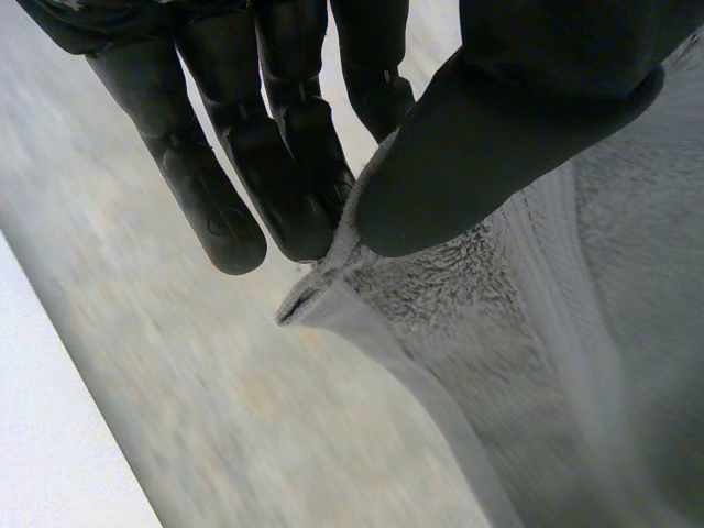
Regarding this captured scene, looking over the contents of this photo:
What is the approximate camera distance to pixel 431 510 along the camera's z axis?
1.567ft

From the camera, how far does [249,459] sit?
523 millimetres

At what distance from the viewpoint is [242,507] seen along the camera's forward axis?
51.2cm

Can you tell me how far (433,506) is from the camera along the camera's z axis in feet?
1.570

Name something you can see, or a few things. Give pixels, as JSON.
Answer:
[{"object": "towel", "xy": [572, 364]}]
